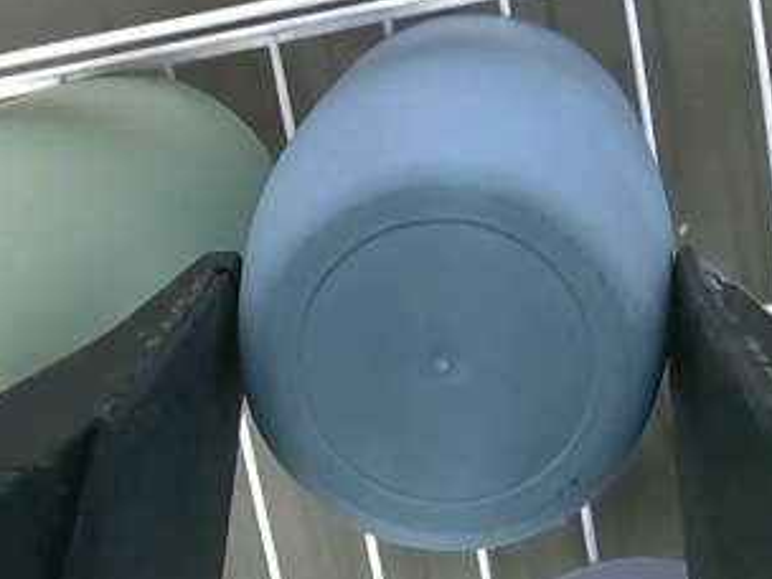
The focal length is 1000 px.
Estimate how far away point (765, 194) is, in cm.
26.5
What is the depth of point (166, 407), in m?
0.102
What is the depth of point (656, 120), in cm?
26.4
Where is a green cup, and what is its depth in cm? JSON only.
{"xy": [8, 237], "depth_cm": 14.1}
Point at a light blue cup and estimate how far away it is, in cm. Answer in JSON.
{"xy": [458, 270], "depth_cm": 12.0}
